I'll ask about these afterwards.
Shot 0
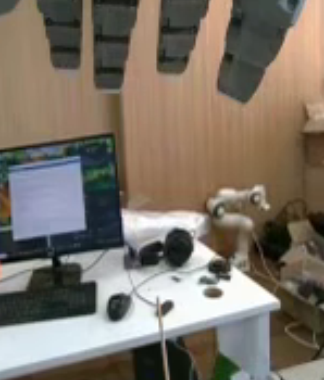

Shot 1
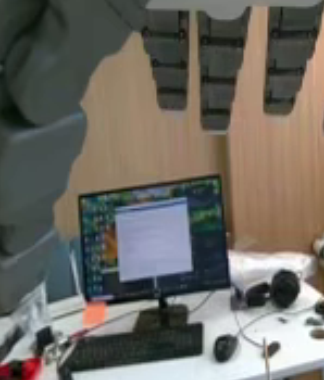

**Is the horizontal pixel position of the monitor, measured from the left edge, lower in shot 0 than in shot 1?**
yes

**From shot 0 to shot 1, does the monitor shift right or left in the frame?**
right

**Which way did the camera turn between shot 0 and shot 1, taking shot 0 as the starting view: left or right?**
left

